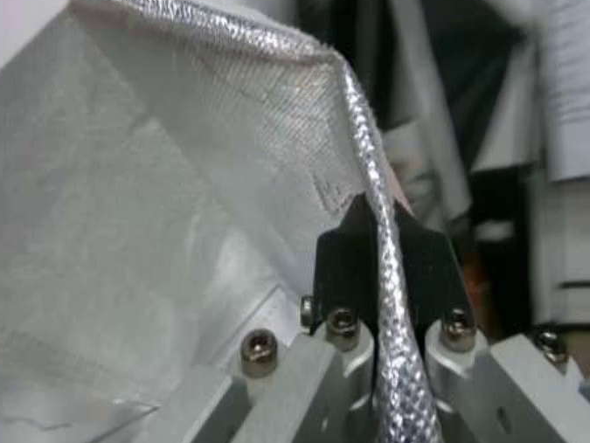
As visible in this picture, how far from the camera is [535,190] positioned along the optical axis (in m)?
2.446

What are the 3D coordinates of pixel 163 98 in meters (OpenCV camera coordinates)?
(-0.050, -0.036, 0.169)

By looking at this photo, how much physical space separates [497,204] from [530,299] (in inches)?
19.40

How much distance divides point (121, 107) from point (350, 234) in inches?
4.21

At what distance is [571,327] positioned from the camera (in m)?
2.479

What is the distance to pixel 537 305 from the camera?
8.312ft

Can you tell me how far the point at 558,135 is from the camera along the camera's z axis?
2.144m

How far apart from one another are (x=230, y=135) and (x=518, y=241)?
271.2 cm

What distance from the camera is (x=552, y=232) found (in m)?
2.460

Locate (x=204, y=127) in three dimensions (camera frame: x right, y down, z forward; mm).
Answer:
(-34, -28, 169)

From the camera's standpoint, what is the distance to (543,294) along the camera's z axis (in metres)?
2.559

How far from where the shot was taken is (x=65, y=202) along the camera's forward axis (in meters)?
0.188

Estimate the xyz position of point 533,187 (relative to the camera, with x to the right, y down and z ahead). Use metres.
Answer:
(1.445, -0.153, 2.439)

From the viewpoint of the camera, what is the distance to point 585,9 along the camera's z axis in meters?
1.968

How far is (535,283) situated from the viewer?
8.174 ft
